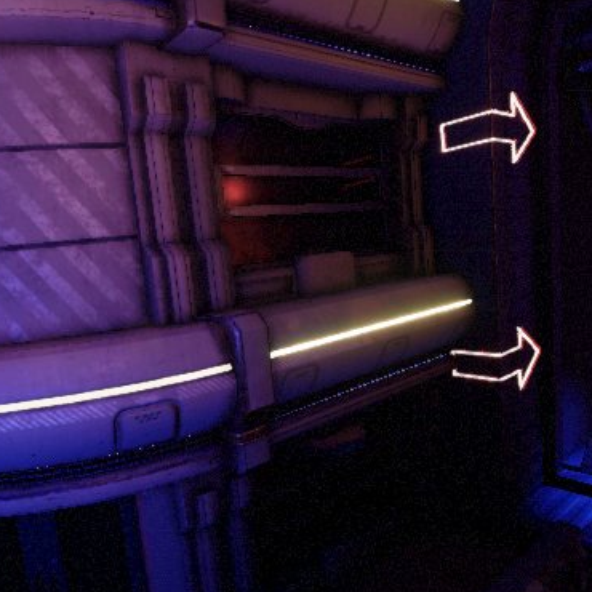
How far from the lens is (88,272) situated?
5498mm

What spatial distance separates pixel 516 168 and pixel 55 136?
24.8 ft

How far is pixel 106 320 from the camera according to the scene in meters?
5.59

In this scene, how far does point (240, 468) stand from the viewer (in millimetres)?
5588

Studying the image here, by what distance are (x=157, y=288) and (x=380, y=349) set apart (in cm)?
320

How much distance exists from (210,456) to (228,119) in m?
4.33

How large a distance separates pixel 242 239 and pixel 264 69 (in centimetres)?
217

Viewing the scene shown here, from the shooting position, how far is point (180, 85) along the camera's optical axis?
5827 mm

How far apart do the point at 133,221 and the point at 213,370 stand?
1918mm

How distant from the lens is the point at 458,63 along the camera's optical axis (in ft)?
28.1

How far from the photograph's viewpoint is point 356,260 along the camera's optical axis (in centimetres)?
831

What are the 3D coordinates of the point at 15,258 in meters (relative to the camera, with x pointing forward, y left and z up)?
(5.25, 2.98, 0.39)

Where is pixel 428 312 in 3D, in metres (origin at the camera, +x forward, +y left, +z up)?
(8.00, -1.99, -0.29)

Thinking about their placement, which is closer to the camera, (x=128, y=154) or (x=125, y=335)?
(x=125, y=335)

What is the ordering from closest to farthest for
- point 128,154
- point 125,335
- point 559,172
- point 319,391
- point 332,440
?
1. point 125,335
2. point 128,154
3. point 319,391
4. point 332,440
5. point 559,172

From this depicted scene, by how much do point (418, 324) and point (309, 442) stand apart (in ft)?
8.12

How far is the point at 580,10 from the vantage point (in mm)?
10183

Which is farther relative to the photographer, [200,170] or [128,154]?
[200,170]

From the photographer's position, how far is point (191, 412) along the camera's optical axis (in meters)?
5.10

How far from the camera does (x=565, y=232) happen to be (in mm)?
11422

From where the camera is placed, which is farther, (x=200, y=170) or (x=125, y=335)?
(x=200, y=170)

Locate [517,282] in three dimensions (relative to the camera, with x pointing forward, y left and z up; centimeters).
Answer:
(951, -393, 20)

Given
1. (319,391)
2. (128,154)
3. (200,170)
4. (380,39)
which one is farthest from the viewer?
(380,39)
